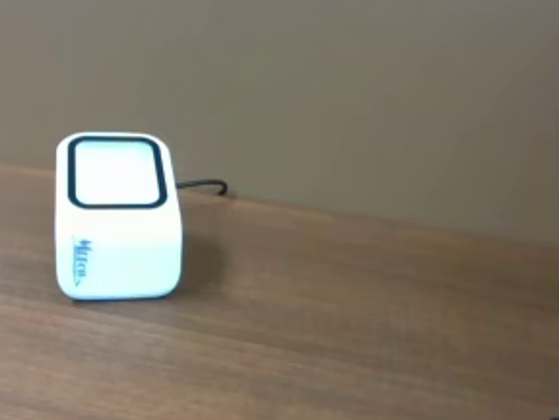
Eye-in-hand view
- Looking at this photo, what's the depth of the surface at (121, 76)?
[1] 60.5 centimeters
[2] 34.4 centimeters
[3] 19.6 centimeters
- [1]
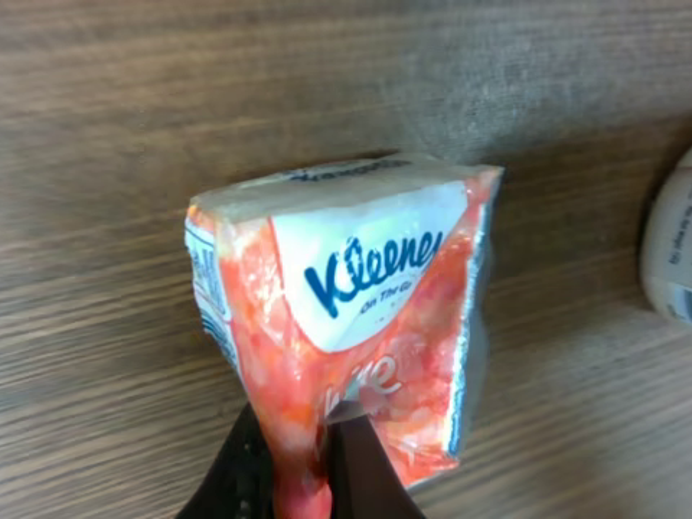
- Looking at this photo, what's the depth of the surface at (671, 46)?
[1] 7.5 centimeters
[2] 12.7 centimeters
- [2]
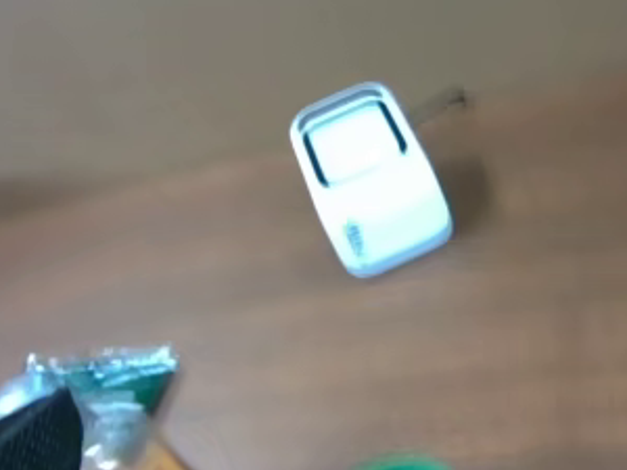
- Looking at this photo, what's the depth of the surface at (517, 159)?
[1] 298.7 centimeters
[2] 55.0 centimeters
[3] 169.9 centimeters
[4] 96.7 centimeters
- [2]
